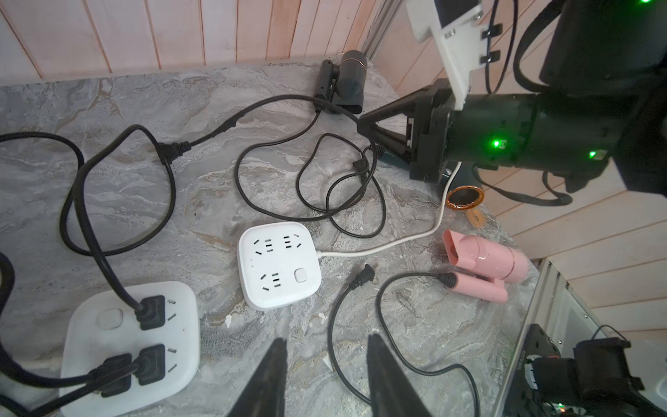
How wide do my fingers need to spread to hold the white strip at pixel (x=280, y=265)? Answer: 0.098 meters.
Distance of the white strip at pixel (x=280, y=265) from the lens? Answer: 0.287 meters.
